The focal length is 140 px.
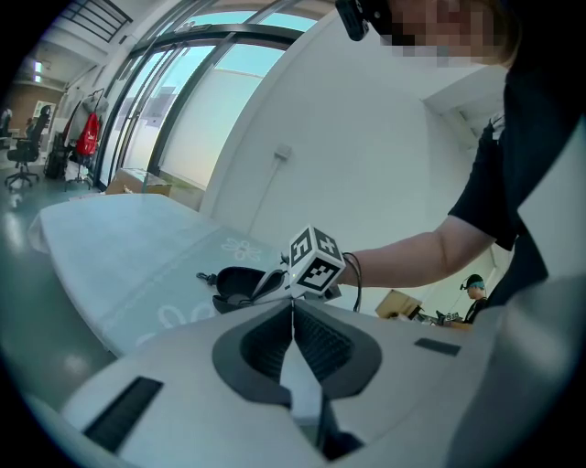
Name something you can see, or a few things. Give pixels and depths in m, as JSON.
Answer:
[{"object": "case", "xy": [236, 283], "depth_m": 0.301}]

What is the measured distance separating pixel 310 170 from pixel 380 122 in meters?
0.663

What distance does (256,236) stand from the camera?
930 mm

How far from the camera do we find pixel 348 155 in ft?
2.648

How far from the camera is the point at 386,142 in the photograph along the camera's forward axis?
30.49 inches

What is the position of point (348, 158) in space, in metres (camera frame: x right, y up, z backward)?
(0.362, 0.493, -0.811)

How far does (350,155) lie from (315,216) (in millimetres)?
471

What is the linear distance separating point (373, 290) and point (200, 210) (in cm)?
144.5

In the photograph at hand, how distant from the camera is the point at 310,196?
871 millimetres

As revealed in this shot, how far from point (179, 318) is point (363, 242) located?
3.444ft

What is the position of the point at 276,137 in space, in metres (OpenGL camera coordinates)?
(-0.105, 0.615, -0.780)

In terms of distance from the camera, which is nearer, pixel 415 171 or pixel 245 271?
pixel 245 271

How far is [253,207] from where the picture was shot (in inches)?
34.84

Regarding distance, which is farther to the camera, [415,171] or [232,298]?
[415,171]

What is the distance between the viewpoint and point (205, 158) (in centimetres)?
109.1

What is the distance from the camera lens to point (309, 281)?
0.653 ft

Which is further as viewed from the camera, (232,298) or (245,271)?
(245,271)

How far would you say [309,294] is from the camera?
0.703 ft
